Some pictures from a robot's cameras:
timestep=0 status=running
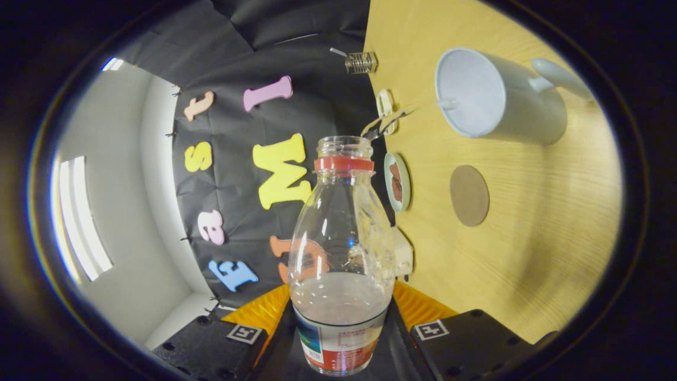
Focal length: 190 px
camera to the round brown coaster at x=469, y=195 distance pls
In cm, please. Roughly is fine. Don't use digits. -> twenty-three centimetres
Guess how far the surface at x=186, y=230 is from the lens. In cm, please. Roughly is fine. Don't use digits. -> one hundred six centimetres
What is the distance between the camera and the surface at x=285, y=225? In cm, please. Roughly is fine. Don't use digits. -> ninety-one centimetres
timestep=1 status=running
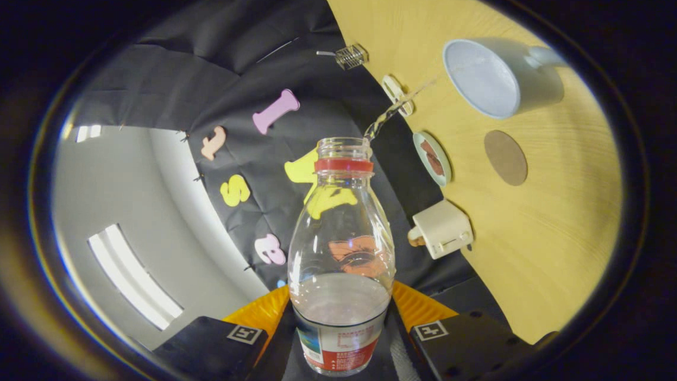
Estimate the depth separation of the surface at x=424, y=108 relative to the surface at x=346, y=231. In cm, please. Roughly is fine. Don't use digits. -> thirty-three centimetres
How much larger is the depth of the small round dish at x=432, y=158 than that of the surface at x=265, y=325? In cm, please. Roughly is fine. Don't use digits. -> forty-five centimetres
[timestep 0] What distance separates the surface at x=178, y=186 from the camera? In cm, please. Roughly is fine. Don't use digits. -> one hundred three centimetres
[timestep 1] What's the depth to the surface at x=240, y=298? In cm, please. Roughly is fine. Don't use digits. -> one hundred thirty-eight centimetres
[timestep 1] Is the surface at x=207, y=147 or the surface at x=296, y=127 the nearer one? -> the surface at x=296, y=127
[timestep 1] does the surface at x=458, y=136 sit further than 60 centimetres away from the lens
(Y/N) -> N
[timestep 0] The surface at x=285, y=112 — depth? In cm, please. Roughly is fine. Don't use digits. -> eighty-four centimetres
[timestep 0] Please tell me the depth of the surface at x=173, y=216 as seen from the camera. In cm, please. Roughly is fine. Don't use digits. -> one hundred ten centimetres
